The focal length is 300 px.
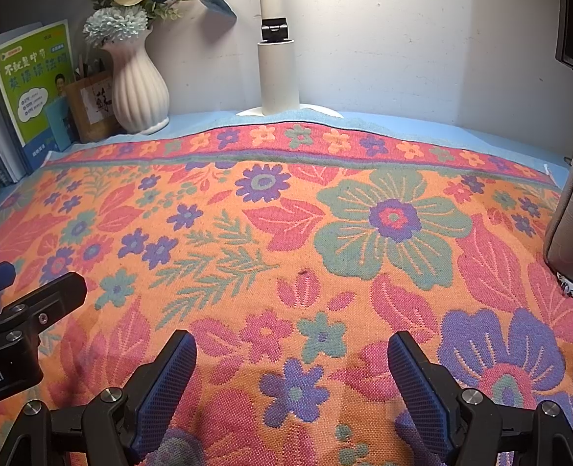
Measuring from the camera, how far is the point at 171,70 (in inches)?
16.89

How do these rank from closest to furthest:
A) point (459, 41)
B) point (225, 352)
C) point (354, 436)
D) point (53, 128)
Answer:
point (354, 436) < point (225, 352) < point (459, 41) < point (53, 128)

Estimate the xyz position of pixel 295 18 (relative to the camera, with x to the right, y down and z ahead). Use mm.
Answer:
(11, -301, 343)

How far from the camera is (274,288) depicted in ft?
0.572

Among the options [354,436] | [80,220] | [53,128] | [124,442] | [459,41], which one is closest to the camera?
[124,442]

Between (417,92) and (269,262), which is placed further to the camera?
(417,92)

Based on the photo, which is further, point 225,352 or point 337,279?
point 337,279

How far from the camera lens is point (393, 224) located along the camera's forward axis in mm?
208

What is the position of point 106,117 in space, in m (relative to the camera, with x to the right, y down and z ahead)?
(-0.320, -0.211, 0.440)

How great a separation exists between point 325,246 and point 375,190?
7.9 centimetres

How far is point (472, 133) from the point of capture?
37.1 centimetres

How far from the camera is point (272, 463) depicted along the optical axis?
0.100 m

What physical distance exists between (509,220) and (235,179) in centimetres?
24.6

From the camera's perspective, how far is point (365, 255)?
0.618 feet

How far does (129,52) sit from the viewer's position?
0.337 m

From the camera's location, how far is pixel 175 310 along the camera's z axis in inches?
6.51

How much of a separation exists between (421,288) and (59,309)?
0.195 meters

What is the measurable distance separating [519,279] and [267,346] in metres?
0.171

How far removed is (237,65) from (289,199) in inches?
11.77

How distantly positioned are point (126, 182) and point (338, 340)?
27.1 centimetres

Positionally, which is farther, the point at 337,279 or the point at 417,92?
the point at 417,92

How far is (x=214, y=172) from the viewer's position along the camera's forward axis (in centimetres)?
28.2

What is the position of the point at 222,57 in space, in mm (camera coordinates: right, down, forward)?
(-98, -274, 404)
